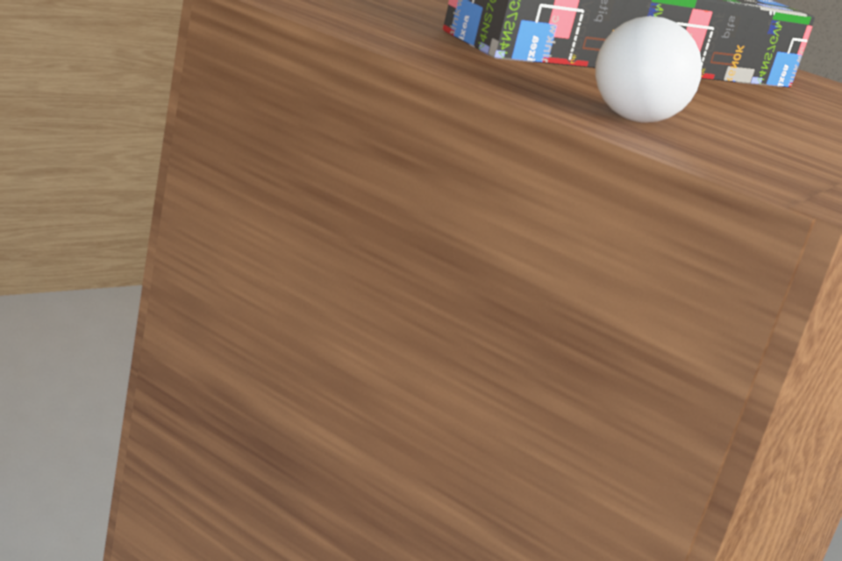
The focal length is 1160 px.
* **the spot at 211,302 z distance from camera (cm):** 52.4
* **real distance the spot at 525,188 to the ball @ 648,69 (cm):** 6.0
* **excess range of the spot at 82,231 relative to the spot at 505,303 (cm):** 284.8
* **sensor-to-ball @ 648,69 distance (cm):** 41.3
* **depth of the spot at 628,471 (cm):** 41.8
